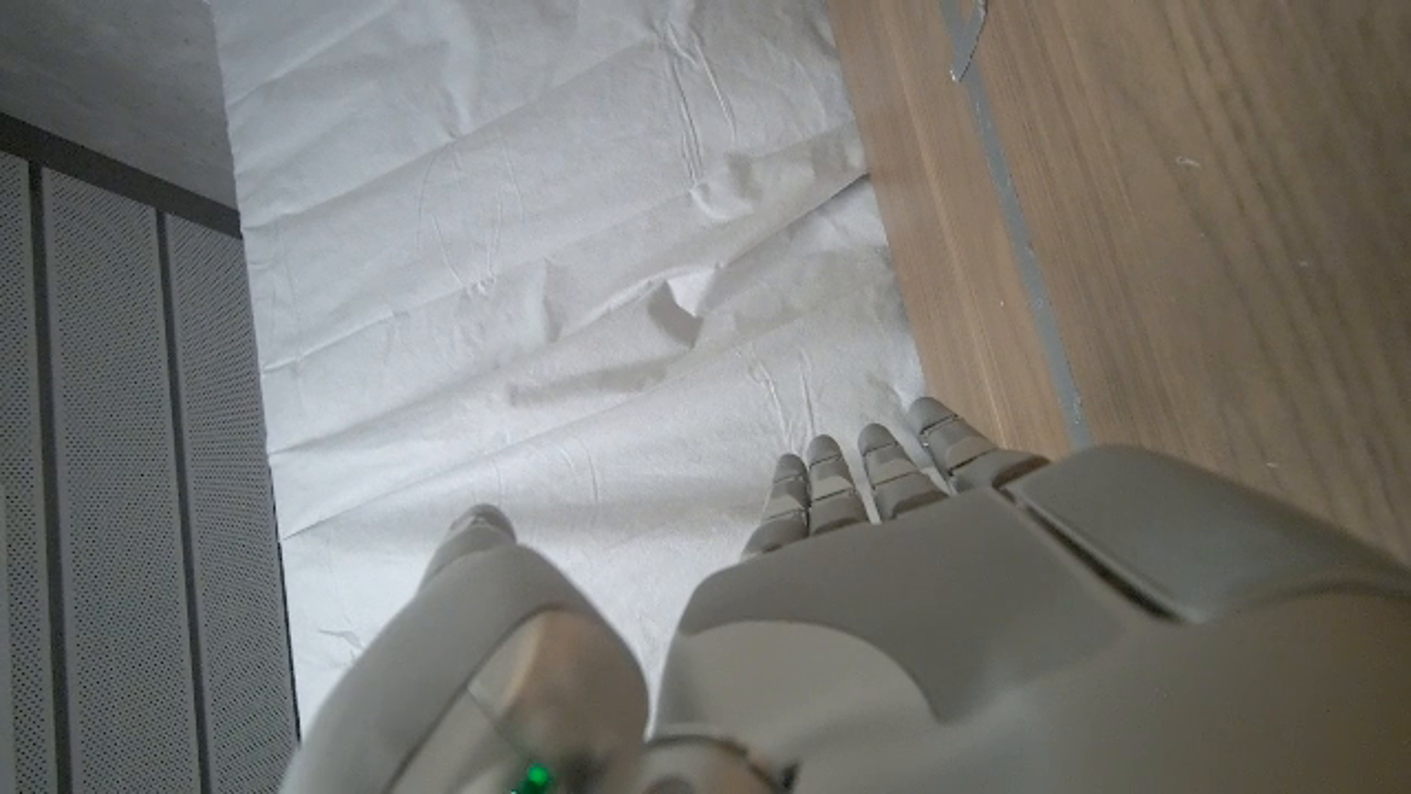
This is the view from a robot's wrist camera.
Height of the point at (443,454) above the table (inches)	22.1
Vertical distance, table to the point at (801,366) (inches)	4.7
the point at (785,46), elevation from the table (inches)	2.2
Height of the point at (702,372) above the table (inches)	9.0
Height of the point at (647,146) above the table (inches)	9.3
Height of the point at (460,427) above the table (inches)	20.7
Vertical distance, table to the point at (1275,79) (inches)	0.0
